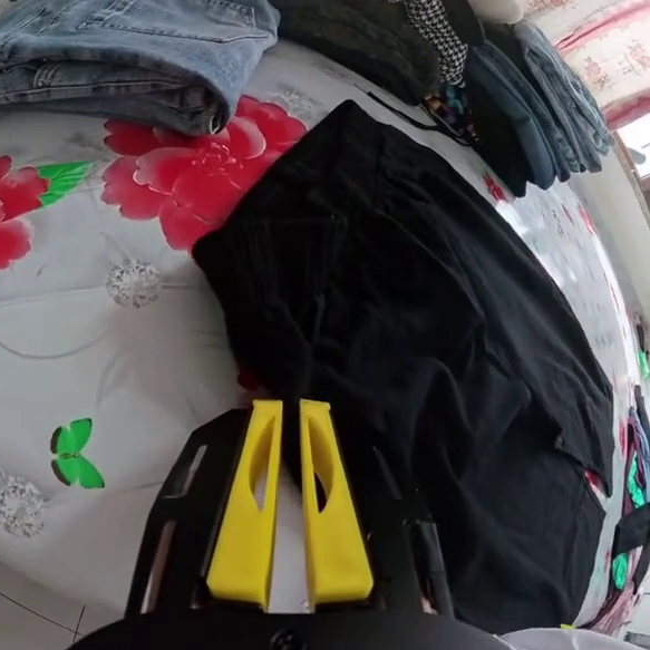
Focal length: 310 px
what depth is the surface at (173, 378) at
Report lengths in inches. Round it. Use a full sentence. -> Measured from the camera, the surface at (173, 378) is 7 in away.
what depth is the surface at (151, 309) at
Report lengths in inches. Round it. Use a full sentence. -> Measured from the camera, the surface at (151, 309) is 7 in away.
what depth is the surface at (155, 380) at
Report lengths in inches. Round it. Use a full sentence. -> Measured from the camera, the surface at (155, 380) is 7 in away.
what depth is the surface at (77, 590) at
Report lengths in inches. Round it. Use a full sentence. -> Measured from the camera, the surface at (77, 590) is 4 in away.
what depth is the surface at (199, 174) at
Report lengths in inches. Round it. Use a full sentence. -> Measured from the camera, the surface at (199, 174) is 9 in away.
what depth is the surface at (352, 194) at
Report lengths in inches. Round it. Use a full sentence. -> Measured from the camera, the surface at (352, 194) is 12 in away.
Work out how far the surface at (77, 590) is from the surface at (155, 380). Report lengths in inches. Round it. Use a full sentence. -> The actual distance between the surface at (77, 590) and the surface at (155, 380) is close to 5 in.
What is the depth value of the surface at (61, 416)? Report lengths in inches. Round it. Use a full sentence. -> The surface at (61, 416) is at a depth of 5 in.
